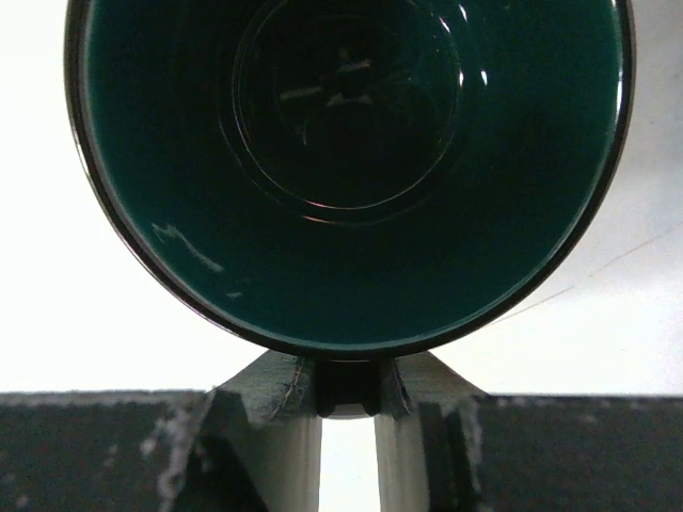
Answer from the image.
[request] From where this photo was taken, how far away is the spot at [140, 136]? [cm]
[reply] 9.9 centimetres.
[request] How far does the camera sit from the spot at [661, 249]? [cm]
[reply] 21.4 centimetres.
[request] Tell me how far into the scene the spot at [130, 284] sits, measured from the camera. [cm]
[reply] 19.1 centimetres.
